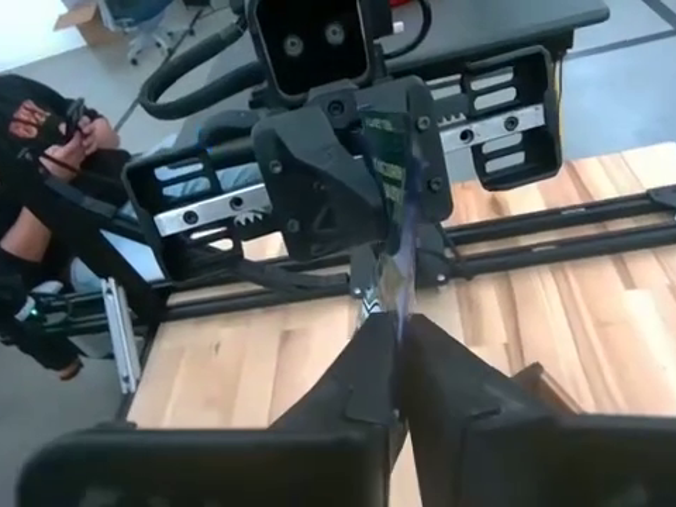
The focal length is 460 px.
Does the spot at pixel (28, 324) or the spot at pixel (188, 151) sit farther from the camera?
The spot at pixel (28, 324).

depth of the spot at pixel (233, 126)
Around 198 millimetres.

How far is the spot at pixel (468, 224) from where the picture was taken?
Around 608 millimetres.

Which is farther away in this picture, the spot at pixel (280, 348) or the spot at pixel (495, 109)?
The spot at pixel (280, 348).

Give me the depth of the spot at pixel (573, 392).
Around 443 millimetres.

